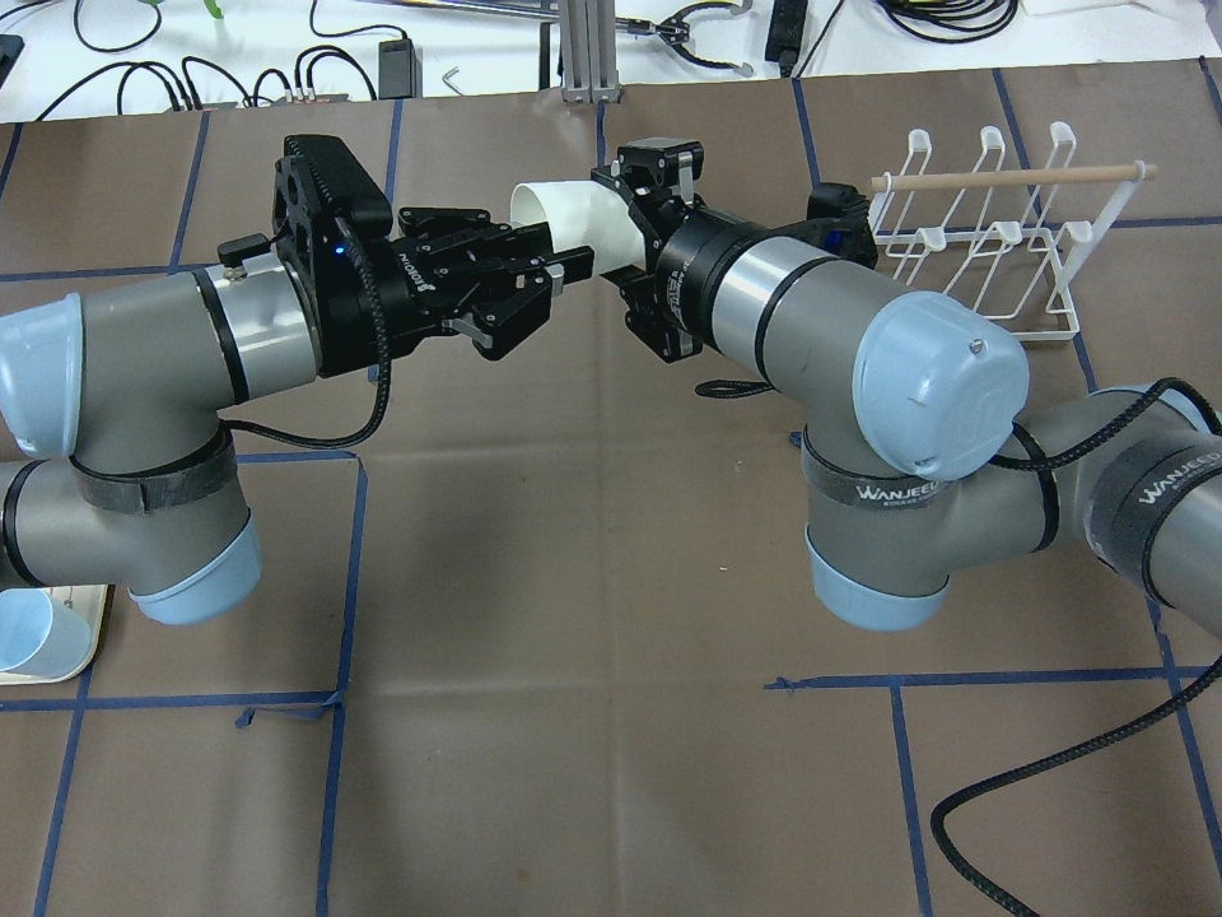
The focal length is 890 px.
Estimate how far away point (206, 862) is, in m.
0.746
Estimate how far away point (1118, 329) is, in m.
0.906
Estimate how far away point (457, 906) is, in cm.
72.1
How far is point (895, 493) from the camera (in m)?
0.432
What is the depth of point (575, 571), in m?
0.832
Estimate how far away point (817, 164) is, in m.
1.012
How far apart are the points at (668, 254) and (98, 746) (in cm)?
66.9
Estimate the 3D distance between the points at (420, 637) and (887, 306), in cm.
55.5
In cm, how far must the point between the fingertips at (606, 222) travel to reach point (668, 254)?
13.7
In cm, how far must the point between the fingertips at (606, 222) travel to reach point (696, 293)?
17.2
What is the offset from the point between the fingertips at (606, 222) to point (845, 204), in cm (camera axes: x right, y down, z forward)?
14.0, 1.9, -11.2
